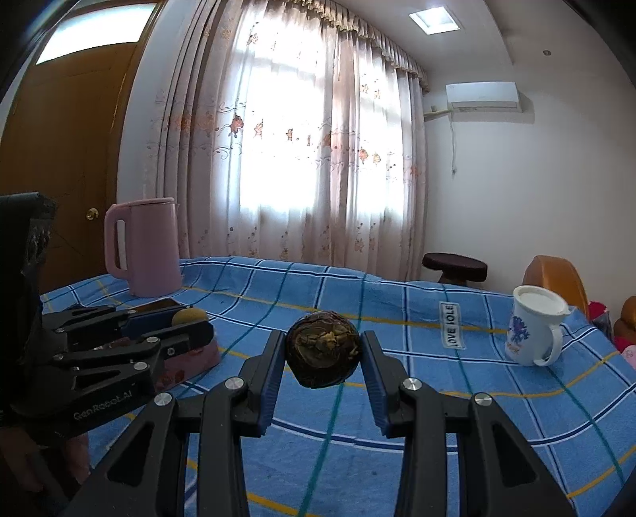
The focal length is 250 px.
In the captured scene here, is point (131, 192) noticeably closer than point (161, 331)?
No

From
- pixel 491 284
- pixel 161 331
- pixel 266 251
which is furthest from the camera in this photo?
pixel 491 284

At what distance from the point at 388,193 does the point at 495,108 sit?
1537 mm

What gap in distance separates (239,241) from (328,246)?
57.2 cm

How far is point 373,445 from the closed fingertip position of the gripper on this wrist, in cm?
12.3

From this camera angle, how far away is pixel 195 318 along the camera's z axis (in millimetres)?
150

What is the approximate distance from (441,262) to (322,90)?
5.168ft

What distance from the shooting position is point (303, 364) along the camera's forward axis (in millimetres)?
108

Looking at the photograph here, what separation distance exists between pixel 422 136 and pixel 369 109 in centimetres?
80.7

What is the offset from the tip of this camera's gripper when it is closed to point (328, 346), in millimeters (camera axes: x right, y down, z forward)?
(3, -4, -23)

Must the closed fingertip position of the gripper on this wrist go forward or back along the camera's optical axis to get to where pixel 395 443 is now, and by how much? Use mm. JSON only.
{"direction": "forward", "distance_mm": 35}

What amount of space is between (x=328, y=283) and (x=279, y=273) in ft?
0.34

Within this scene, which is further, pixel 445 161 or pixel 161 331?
pixel 445 161

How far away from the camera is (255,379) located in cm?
7.8

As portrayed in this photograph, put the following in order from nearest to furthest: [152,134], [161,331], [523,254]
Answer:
[161,331] → [152,134] → [523,254]

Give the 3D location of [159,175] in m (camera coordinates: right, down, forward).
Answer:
(-0.707, -0.432, 0.834)

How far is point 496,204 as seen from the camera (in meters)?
1.83

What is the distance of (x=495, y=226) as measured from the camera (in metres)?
1.87

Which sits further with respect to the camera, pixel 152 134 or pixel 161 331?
pixel 152 134

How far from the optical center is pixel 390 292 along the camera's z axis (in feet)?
1.33

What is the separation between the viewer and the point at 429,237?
7.898 feet

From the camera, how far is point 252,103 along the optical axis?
103.7 cm

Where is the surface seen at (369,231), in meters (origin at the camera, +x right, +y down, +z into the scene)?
(0.377, -0.327, 1.854)

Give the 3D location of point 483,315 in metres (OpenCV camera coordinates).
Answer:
(0.276, 0.072, 0.343)

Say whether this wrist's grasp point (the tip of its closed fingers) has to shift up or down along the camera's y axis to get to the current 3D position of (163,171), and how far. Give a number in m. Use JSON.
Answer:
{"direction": "up", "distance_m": 0.487}

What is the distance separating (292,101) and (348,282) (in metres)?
1.30

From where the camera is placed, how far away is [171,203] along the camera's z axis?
452mm
